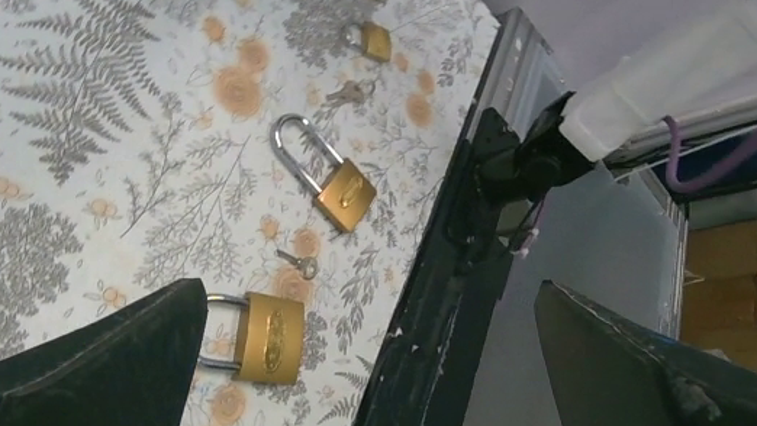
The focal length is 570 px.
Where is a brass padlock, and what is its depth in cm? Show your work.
Position in the image: (269, 333)
Endpoints: (247, 380), (259, 294)
Size in the image = √((259 − 247)² + (380 − 294)²) = 87 px
Real size ≈ 6.5 cm
Depth = focal length × real size ÷ size in the image = 570 × 6.5 ÷ 87 = 42.6 cm
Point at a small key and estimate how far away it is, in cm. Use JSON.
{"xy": [308, 265], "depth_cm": 49.1}
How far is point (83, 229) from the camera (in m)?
0.379
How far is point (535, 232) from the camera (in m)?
0.725
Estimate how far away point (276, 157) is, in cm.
49.2
